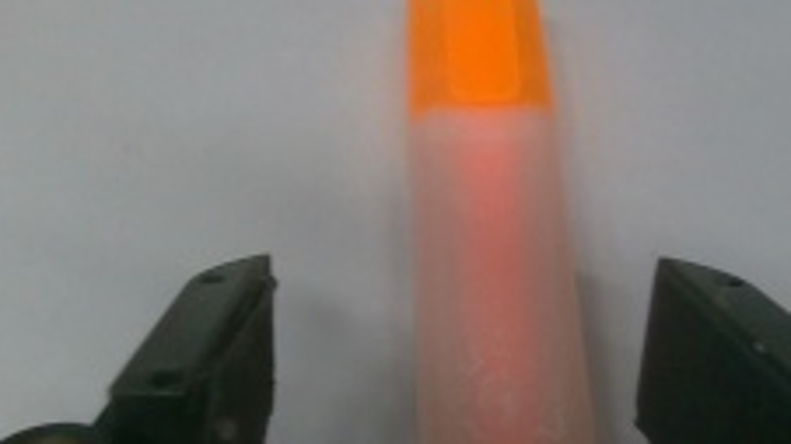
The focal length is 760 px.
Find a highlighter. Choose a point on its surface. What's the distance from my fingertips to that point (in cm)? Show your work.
Where the fingertips would meet: pixel (444, 320), depth ~ 11.2 cm
Highlighter: pixel (505, 295), depth ~ 12.0 cm
Forward = object depth - fingertip depth = 12.0 - 11.2 = 0.8 cm
Right of the fingertips ~ 1.0 cm
Down from the fingertips ~ -0.3 cm
Distance = sqrt(forward**2 + right**2 + down**2) = sqrt(0.8**2 + 1.0**2 + (-0.3)**2) = 1.3 cm
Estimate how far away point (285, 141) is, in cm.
15.2
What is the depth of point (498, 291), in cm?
12.1
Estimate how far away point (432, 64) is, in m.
0.14
